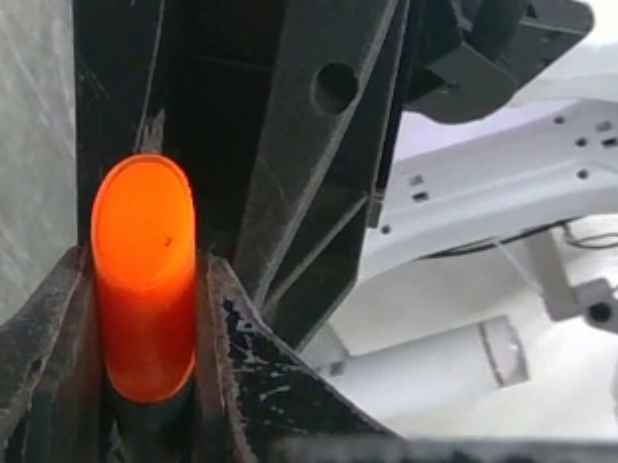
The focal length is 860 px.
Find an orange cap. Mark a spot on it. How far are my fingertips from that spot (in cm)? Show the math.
Where the fingertips would meet: at (155, 271), depth ≈ 14.9 cm
Orange cap: at (142, 205), depth ≈ 12.8 cm
Forward = object depth - fingertip depth = 12.8 - 14.9 = -2.1 cm
Right of the fingertips ≈ -0.1 cm
Down from the fingertips ≈ -1.2 cm
Distance = √(forward² + right² + down²) = √((-2.1)² + (-0.1)² + (-1.2)²) = 2.4 cm
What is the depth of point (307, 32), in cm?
15.6
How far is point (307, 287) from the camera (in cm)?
19.2
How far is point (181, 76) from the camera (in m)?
0.182
